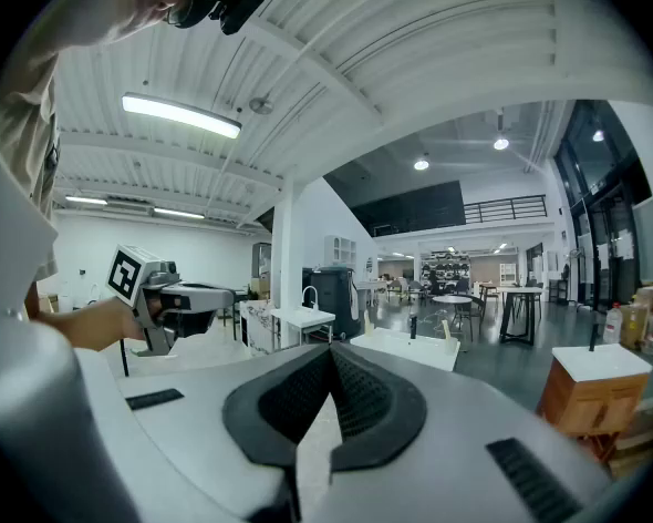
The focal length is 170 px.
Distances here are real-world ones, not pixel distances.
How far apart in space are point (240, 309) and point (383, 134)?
3.020 m

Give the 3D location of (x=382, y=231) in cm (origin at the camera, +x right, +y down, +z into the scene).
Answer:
(295.9, -162.0, 854.5)

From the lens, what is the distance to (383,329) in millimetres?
1414

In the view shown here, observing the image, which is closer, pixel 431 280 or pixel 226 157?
pixel 226 157

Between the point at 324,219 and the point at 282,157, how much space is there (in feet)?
6.575

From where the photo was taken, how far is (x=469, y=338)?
193.6 centimetres

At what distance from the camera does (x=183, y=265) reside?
4045mm

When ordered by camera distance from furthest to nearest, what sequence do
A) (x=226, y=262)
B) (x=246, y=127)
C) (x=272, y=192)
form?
(x=226, y=262)
(x=272, y=192)
(x=246, y=127)

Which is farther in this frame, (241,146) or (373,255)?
(373,255)

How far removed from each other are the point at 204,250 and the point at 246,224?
1531 mm

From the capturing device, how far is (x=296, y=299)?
2390 mm

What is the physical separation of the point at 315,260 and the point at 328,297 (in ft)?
5.084

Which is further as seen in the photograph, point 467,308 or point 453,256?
point 453,256

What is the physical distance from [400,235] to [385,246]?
0.907 metres

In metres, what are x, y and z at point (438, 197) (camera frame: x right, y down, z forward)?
(5.009, -2.863, 6.375)

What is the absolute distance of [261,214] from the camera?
3793mm

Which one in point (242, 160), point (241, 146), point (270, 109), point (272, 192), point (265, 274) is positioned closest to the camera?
point (270, 109)

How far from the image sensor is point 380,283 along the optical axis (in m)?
5.152

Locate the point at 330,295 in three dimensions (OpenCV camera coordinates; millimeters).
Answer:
(53, 476, 2328)

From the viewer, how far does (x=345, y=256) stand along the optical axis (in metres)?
4.336

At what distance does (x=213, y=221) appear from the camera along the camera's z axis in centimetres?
454.2

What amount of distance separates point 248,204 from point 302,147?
95.02 inches

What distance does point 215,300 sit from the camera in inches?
8.55
